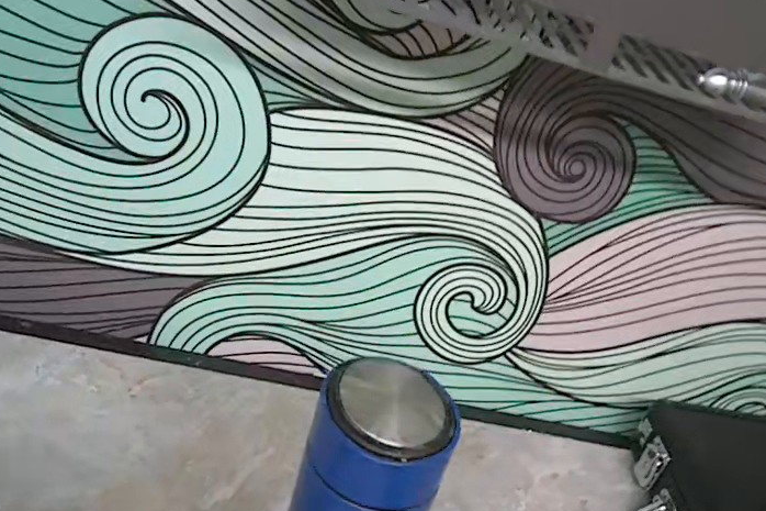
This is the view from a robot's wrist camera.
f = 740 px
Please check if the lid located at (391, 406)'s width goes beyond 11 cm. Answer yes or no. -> no
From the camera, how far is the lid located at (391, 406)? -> 320 mm
